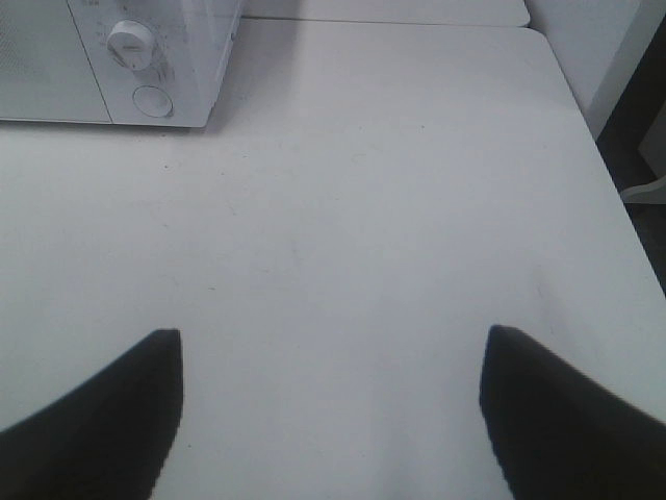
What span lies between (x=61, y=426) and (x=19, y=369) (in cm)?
34.6

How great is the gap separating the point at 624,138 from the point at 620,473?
1.832m

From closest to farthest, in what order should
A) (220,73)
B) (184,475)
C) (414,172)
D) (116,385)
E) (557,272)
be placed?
(116,385)
(184,475)
(557,272)
(414,172)
(220,73)

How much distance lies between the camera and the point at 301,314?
1.298 ft

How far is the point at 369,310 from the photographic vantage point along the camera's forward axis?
399 millimetres

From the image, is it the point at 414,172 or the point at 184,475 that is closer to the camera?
the point at 184,475

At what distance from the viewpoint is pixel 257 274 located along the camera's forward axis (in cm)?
41.9

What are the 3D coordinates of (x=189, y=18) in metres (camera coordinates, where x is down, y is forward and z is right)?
(-0.179, 0.445, -0.121)

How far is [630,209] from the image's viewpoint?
144.5cm

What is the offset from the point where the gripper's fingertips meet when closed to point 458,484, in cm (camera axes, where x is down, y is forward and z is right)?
(12.4, 19.9, 7.6)

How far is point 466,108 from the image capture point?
570mm

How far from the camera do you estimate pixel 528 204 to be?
476mm

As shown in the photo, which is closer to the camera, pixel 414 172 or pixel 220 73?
pixel 414 172

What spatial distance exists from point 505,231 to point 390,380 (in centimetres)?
17.7

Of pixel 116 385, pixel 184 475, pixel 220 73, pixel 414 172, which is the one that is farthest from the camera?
pixel 220 73

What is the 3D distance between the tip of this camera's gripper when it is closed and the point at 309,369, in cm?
25.6

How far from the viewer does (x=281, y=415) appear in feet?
1.134

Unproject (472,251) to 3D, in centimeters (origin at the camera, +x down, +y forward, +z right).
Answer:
(1.9, 43.9, 11.8)

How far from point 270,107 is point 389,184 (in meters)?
0.168

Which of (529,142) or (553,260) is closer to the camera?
(553,260)

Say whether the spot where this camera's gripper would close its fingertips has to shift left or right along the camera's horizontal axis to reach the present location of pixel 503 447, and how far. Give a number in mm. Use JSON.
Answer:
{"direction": "right", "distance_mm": 36}

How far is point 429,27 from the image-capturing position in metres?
0.679

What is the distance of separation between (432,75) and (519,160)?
0.162m

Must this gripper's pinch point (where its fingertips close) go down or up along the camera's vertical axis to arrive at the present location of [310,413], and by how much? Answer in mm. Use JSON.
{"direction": "down", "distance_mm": 91}

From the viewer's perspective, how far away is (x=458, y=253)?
0.437 m

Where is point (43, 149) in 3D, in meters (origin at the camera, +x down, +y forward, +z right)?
(-0.078, 0.513, -0.283)

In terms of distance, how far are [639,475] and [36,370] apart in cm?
39.2
